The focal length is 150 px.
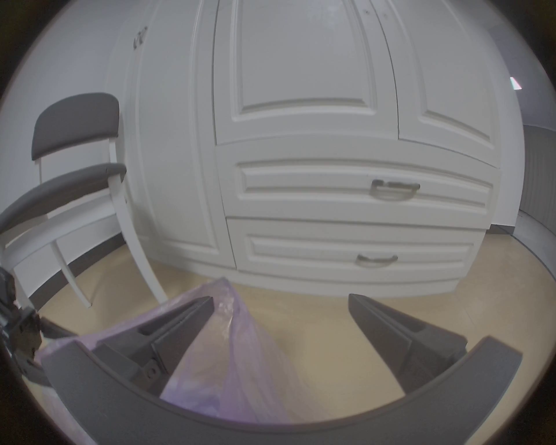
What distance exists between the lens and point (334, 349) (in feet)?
0.916

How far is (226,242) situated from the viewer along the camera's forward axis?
42.5 centimetres

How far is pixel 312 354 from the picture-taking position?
10.85 inches

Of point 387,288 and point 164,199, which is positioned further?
point 164,199

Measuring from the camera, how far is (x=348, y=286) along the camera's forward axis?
0.399 metres

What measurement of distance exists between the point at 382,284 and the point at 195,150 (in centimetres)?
64.0

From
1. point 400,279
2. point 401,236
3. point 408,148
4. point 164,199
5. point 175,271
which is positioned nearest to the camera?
point 408,148

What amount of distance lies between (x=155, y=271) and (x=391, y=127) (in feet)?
3.117

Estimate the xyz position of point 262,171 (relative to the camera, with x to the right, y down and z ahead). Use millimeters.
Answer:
(-34, -111, 318)

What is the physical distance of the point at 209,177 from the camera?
355 mm

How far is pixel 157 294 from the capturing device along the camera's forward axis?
28.0 centimetres

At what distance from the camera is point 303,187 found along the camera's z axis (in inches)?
12.23

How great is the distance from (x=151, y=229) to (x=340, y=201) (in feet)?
2.298

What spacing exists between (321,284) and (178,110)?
63.9cm

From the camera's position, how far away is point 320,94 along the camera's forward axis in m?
0.233

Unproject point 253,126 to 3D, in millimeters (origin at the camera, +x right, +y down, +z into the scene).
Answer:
(-52, -204, 284)

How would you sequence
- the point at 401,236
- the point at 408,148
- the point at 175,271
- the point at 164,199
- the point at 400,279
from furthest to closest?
the point at 175,271, the point at 164,199, the point at 400,279, the point at 401,236, the point at 408,148

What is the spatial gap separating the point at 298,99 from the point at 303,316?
527mm

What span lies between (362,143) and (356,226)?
6.95 inches

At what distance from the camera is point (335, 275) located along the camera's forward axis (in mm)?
388

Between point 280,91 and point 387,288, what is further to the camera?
point 387,288

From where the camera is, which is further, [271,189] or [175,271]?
[175,271]

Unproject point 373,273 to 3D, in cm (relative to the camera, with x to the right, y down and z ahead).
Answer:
(26.3, 14.0, 35.6)
